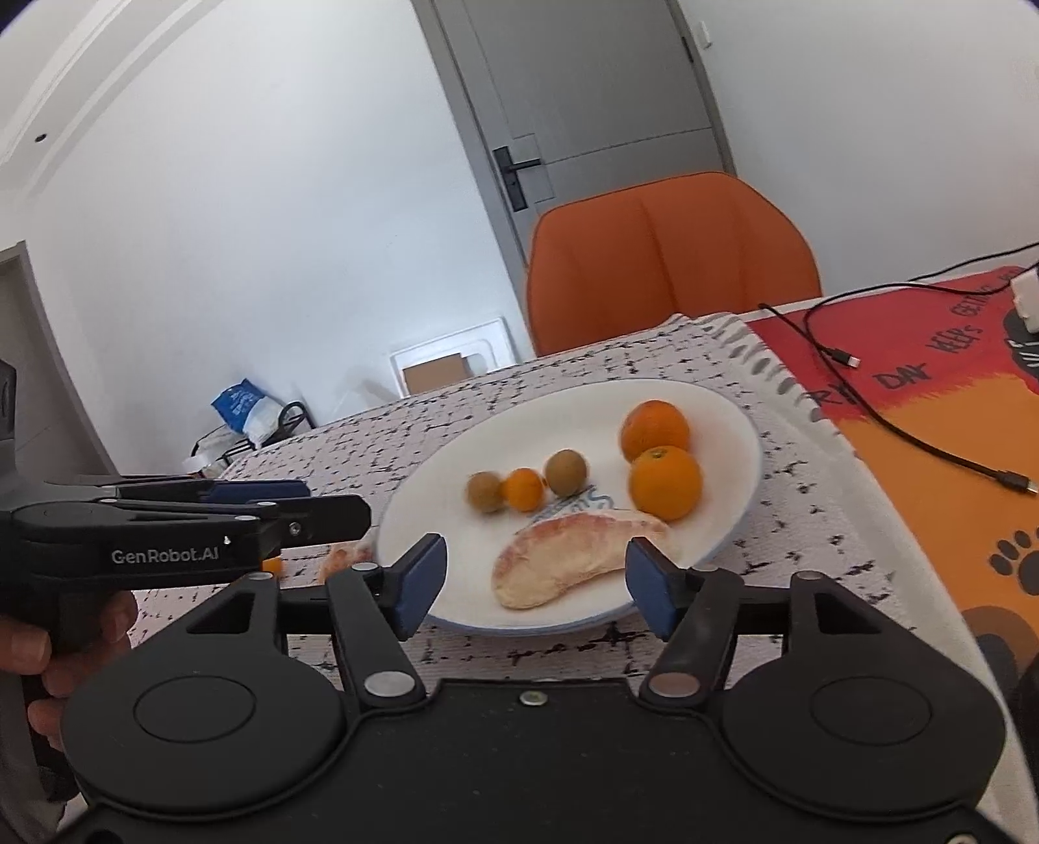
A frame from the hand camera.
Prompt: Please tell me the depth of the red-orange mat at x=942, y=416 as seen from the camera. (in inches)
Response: 9.0 inches.

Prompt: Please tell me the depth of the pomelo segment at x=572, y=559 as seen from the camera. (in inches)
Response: 8.4 inches.

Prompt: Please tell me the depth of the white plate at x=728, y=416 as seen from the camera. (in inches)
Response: 9.5 inches.

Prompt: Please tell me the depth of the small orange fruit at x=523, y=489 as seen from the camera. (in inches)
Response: 10.6 inches.

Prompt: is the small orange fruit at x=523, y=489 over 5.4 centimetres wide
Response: No.

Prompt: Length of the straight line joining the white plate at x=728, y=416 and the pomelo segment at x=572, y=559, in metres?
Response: 0.111 metres.

